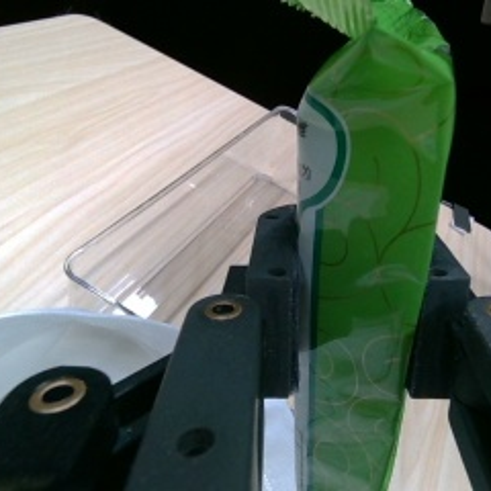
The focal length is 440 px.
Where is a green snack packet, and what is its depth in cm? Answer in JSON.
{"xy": [377, 105], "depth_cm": 6.6}
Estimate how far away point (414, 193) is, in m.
0.07
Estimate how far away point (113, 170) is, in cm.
37.4
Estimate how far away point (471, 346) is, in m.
0.07
